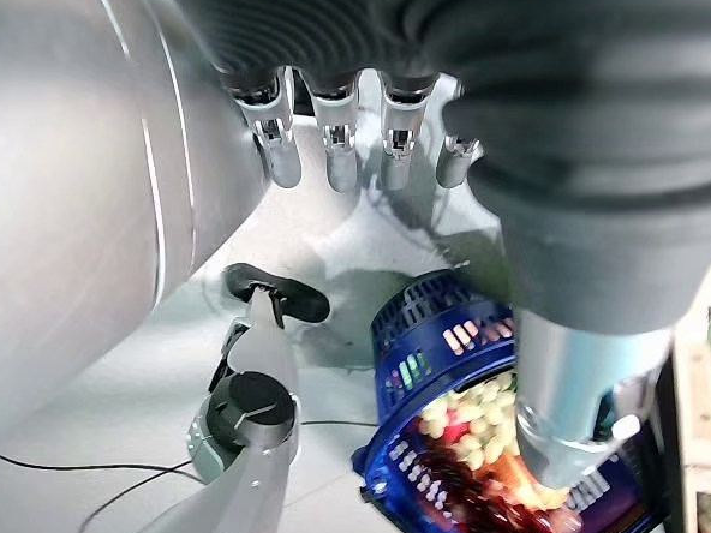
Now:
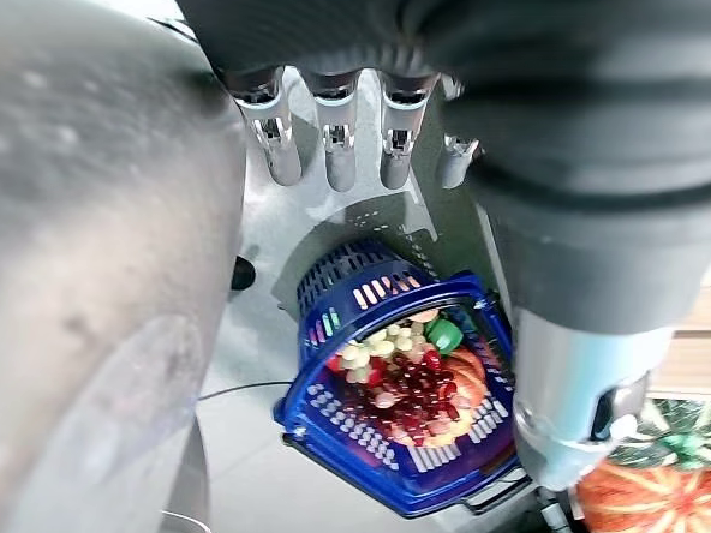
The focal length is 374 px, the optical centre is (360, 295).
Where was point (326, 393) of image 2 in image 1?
[402, 443]
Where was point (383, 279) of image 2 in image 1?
[476, 322]
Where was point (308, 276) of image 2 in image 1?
[385, 312]
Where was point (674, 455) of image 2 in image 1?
out of view
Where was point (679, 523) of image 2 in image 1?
out of view
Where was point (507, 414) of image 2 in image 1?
[607, 489]
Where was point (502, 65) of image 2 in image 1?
on the gripper
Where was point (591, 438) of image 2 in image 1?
on the gripper
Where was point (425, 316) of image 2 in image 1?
hidden
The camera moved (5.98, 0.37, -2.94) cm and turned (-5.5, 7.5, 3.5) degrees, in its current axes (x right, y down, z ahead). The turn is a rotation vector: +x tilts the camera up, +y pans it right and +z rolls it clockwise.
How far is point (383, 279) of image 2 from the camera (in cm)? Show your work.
Same point in image 1: (476, 322)
Lens distortion: small
Without the rotation = (476, 322) rotated by (5.5, -7.5, -3.5) degrees = (424, 280)
Disparity in x = 424 - 383 = 41 px
Pixels from centre = 424 - 360 = 64 px
Depth = (focal length * move right - pixels from centre * move ahead) / disparity = (374 * 5.98 - 64 * (-2.94)) / 41 = (2236.52 - (-188.16)) / 41 = 2424.68 / 41 = 59.1 cm
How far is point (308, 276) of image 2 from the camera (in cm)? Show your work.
Same point in image 1: (385, 312)
Lens distortion: small
Without the rotation = (385, 312) rotated by (5.5, -7.5, -3.5) degrees = (336, 276)
Disparity in x = 336 - 308 = 28 px
Pixels from centre = 336 - 360 = -24 px
Depth = (focal length * move right - pixels from centre * move ahead) / disparity = (374 * 5.98 - (-24) * (-2.94)) / 28 = (2236.52 - 70.56) / 28 = 2165.96 / 28 = 77.4 cm
